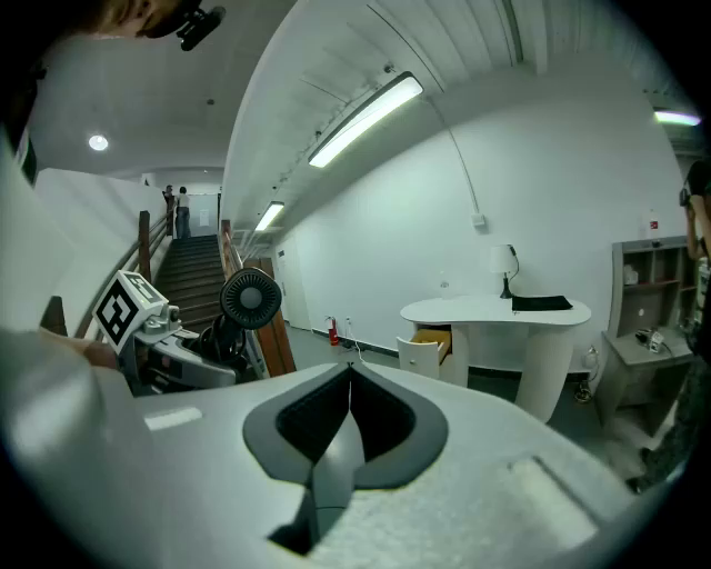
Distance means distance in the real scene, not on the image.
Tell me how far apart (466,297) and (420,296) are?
17.51 inches

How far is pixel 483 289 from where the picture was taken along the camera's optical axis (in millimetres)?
1141

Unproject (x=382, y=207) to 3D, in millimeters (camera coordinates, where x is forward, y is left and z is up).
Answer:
(1694, -319, 797)

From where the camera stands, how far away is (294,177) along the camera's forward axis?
2.15 metres

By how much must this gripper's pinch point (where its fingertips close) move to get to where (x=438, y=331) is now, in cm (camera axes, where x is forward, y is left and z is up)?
(93.5, -58.2, -28.0)

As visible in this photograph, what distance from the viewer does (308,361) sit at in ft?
7.35

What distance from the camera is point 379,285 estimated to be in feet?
6.32

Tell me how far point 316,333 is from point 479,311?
3.04 meters

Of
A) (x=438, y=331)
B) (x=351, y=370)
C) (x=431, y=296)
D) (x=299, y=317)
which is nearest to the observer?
(x=351, y=370)

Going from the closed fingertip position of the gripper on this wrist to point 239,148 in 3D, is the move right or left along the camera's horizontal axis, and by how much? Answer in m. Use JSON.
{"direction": "left", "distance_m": 1.045}

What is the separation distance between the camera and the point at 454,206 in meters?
1.19

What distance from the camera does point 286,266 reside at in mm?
3757

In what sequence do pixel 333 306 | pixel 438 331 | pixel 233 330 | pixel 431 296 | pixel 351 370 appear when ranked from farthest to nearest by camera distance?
pixel 333 306 > pixel 431 296 > pixel 438 331 > pixel 233 330 > pixel 351 370

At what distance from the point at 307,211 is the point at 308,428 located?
3.11m

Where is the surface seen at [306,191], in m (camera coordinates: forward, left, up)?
(2.665, 0.805, 1.567)

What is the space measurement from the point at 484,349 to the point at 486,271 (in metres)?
0.68

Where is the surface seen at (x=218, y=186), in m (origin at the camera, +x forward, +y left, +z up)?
(3.430, 3.576, 2.562)

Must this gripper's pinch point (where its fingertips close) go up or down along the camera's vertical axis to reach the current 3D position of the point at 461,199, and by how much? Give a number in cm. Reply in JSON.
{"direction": "up", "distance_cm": 71.4}

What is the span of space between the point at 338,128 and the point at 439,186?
97.3cm

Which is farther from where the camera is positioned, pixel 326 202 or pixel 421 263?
pixel 326 202

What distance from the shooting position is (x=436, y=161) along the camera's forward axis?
1.19 metres

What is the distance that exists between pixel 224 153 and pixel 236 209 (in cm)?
163.1

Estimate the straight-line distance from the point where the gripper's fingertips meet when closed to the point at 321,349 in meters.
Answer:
2.73

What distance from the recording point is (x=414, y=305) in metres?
1.32

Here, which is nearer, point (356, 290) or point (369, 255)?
point (369, 255)

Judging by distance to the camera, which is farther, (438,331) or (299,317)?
(299,317)

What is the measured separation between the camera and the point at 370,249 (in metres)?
1.93
